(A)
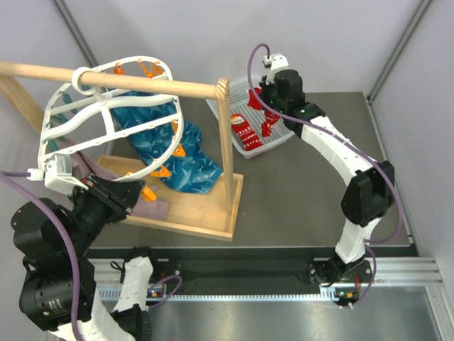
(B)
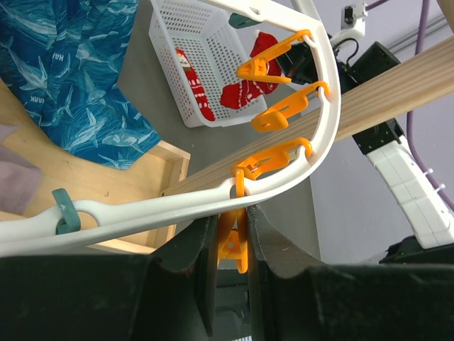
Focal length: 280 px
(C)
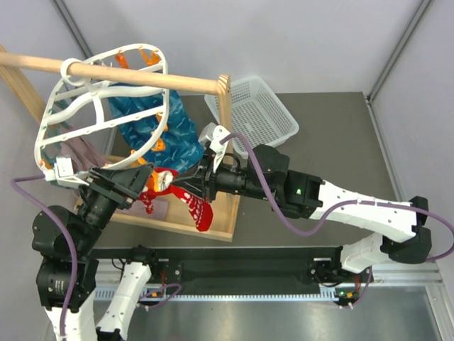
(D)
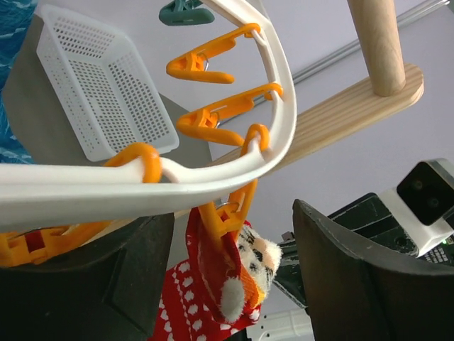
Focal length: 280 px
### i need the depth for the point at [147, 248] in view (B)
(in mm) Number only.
511

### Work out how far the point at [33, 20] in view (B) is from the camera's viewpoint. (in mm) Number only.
323

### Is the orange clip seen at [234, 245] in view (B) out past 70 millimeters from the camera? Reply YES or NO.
YES

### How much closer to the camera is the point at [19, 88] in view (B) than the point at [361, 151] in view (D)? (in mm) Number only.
520

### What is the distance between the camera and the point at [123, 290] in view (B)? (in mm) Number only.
32

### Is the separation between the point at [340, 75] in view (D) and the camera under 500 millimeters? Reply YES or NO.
NO

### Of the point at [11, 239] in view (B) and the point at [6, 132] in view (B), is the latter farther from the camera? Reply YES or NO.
YES

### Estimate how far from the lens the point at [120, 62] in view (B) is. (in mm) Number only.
534

